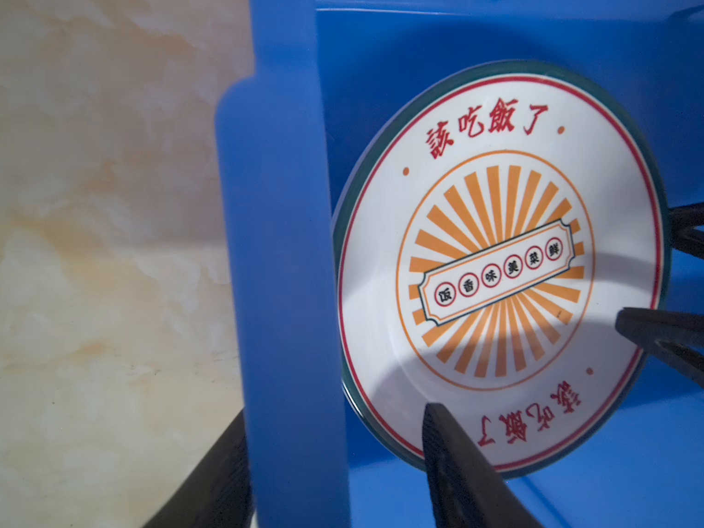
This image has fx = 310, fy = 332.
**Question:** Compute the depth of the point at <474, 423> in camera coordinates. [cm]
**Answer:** around 16.1 cm

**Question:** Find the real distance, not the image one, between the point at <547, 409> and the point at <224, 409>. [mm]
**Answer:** around 166 mm

